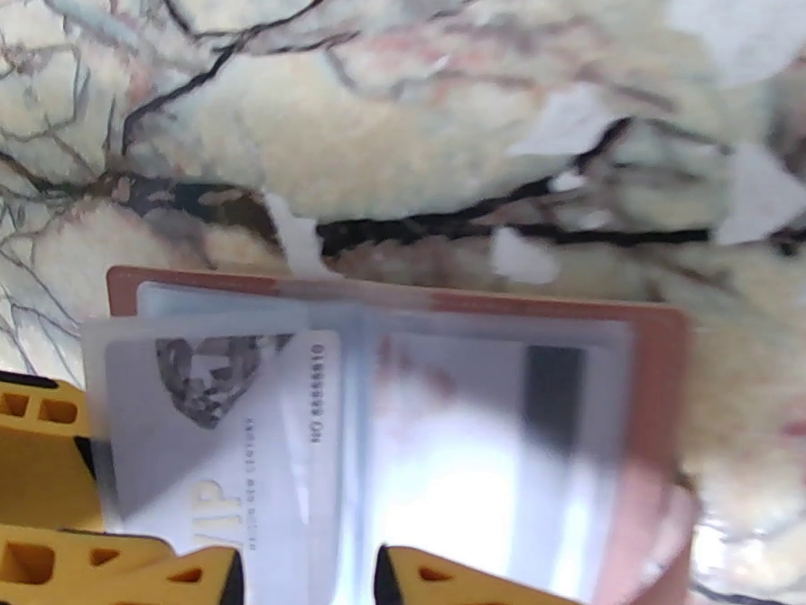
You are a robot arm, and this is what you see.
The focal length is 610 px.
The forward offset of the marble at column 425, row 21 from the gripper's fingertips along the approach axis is 9.3 centimeters.
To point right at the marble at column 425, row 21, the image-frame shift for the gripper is up.
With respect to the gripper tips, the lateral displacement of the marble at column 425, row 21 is 2.5 centimeters right.
